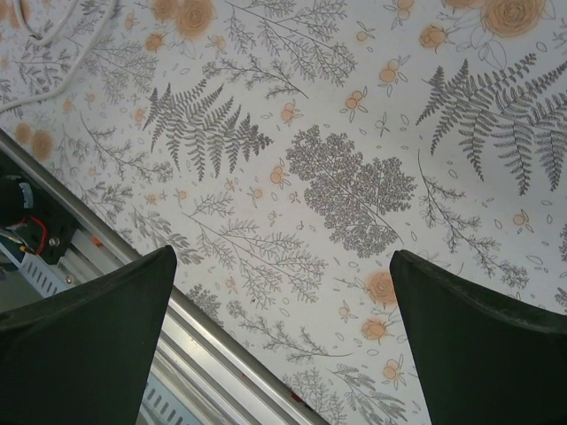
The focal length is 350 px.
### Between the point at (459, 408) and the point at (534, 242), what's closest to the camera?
point at (459, 408)

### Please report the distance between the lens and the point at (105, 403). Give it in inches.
3.7

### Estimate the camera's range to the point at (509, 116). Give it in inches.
10.4

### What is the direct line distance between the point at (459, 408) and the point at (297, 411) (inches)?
11.1

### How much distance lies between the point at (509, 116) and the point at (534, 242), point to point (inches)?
3.8

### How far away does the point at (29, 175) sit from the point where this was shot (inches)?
18.0

